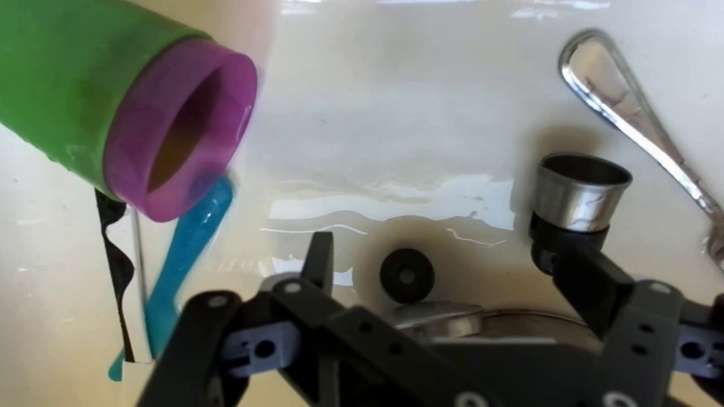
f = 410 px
Is the point at column 678, row 97 less than 10 centimetres from the camera?
no
How much greater is the camera distance to the metal cup at column 577, row 195 than to the green cup at column 68, row 84?
5.5 centimetres
What distance separates the blue utensil at column 169, row 282 from the camera?
25.0 centimetres
